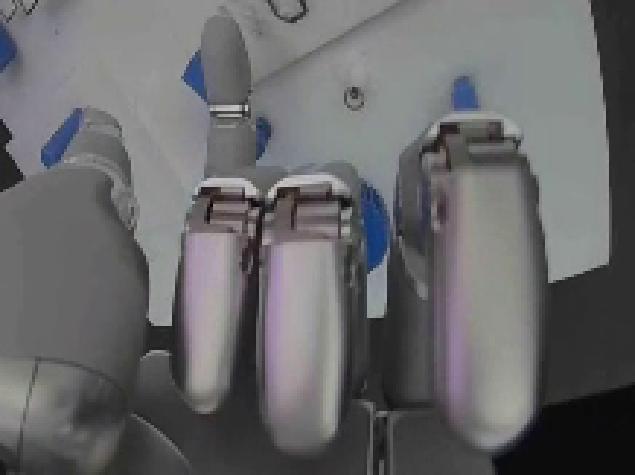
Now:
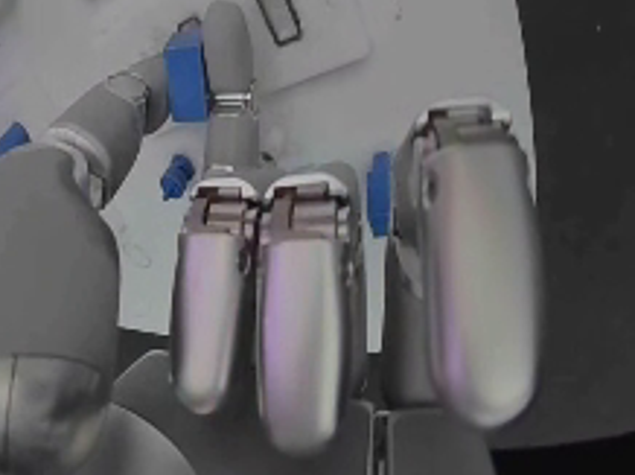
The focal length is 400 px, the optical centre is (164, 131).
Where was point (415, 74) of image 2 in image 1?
out of view
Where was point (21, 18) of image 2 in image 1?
out of view
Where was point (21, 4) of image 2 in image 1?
out of view
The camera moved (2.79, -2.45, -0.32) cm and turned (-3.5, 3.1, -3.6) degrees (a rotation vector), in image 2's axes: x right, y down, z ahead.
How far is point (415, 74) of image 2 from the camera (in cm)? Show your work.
Same point in image 1: out of view, so can't triangulate
Depth ≈ 12.0 cm
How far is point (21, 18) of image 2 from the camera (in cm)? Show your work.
Same point in image 1: out of view, so can't triangulate
Depth ≈ 20.8 cm
